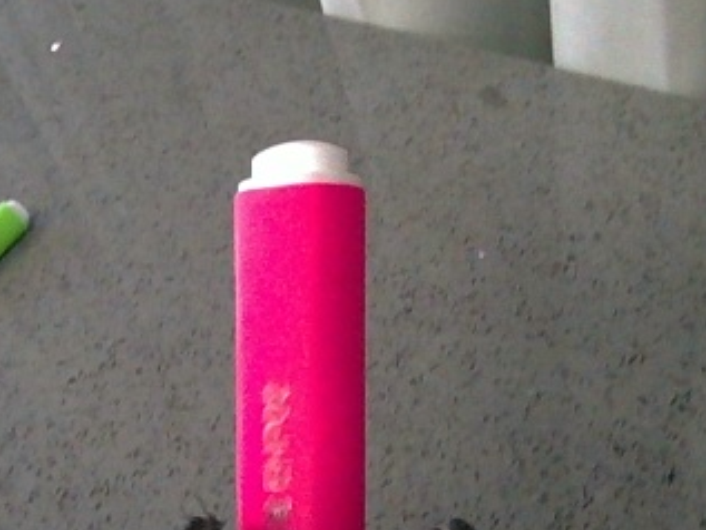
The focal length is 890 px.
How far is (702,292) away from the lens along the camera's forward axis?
0.913 ft

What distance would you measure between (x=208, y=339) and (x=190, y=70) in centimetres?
17.4

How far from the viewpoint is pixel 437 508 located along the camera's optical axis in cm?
24.7

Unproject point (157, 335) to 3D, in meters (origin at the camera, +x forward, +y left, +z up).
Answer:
(0.312, 0.070, -0.025)

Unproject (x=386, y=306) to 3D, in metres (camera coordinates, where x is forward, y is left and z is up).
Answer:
(0.303, -0.011, -0.014)

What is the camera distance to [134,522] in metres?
0.259

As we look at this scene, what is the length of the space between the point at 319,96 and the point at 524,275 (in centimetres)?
13.8

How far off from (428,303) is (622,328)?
60 mm

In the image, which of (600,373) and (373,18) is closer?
(600,373)

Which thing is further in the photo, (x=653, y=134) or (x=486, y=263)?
(x=653, y=134)

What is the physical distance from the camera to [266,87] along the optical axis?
15.92 inches

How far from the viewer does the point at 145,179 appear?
37.8cm

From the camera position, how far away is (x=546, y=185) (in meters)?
0.326

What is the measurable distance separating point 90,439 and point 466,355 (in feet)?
0.414

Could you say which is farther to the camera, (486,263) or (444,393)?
(486,263)

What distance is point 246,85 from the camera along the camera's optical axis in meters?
0.408

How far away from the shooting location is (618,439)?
24.9cm

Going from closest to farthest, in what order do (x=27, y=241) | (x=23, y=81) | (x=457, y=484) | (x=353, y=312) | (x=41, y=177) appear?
(x=353, y=312) → (x=457, y=484) → (x=27, y=241) → (x=41, y=177) → (x=23, y=81)

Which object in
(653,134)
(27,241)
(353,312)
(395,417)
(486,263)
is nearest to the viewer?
(353,312)

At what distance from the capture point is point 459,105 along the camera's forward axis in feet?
1.214

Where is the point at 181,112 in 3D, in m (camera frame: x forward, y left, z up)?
(0.406, 0.079, 0.069)

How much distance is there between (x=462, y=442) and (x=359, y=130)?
0.156 m

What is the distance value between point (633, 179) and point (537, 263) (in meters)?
0.048
